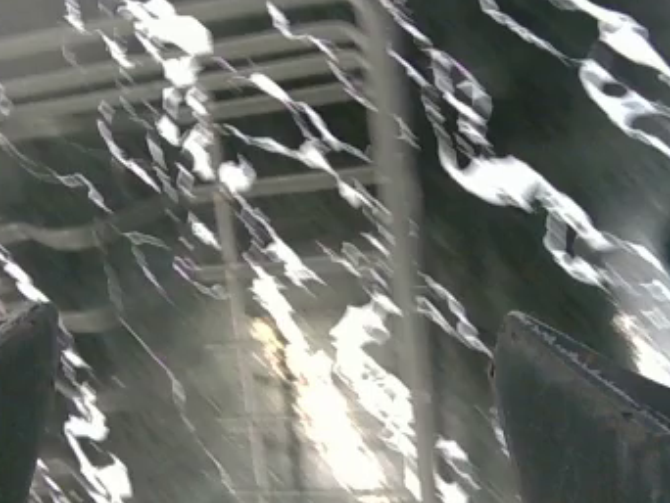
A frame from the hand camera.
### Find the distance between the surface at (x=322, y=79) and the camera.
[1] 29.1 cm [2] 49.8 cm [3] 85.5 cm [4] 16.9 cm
1

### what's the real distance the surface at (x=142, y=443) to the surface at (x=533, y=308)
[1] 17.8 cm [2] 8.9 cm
1

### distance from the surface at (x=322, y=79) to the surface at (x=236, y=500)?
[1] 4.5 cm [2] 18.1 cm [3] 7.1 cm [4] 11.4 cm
2

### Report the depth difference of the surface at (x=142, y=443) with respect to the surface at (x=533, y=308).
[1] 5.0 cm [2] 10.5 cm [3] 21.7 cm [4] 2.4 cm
1

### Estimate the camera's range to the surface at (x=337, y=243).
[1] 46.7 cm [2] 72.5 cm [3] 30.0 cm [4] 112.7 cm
3

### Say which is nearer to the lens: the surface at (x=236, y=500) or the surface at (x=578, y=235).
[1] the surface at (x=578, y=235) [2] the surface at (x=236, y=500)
1

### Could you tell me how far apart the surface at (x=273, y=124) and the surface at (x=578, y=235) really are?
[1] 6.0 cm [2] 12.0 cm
2

